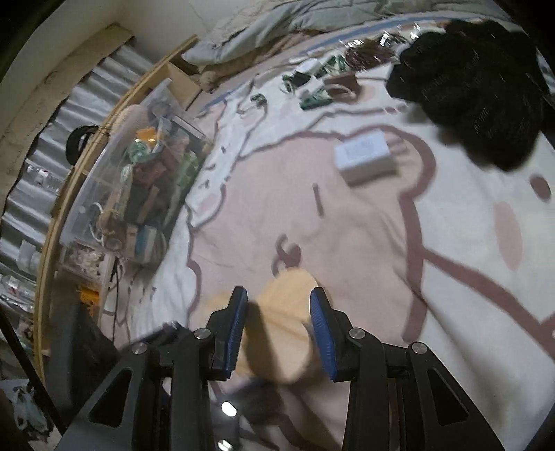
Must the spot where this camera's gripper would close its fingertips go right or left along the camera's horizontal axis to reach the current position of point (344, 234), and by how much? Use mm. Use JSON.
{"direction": "right", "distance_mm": 47}

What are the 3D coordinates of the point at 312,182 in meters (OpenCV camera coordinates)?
(0.031, -0.053, 0.196)

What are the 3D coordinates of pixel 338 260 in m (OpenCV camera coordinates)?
(0.042, 0.015, 0.149)

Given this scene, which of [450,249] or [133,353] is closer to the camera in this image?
[133,353]

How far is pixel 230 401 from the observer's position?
14.3cm

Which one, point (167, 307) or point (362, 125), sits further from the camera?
point (167, 307)

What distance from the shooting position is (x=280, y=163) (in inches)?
9.45

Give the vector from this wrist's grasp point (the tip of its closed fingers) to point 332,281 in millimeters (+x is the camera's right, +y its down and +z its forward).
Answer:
(36, -7, 16)

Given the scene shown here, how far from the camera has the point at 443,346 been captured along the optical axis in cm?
8.3

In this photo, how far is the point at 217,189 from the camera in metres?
0.316

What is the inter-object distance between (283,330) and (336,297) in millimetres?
48

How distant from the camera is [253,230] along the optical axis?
0.717 feet

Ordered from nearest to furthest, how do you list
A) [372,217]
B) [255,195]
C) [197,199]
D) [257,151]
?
[372,217]
[255,195]
[257,151]
[197,199]

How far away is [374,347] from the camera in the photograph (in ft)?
0.218

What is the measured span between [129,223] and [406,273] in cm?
37.7

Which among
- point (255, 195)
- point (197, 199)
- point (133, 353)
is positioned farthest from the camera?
point (197, 199)

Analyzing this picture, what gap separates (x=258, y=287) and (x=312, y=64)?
37.7 cm

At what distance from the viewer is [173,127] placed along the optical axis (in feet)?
1.181

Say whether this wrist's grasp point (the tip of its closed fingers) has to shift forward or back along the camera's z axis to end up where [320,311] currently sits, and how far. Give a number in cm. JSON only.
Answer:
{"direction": "back", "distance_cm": 3.4}

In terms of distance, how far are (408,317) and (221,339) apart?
0.104m

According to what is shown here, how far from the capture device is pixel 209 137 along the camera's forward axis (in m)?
0.469

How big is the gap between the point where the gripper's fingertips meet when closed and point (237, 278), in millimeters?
86

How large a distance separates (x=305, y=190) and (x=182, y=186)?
0.295 metres

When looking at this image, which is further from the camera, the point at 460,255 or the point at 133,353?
the point at 460,255

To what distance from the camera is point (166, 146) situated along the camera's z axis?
34.6 centimetres

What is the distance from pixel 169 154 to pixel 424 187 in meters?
0.410

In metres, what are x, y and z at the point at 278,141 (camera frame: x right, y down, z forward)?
(-0.001, -0.131, 0.267)
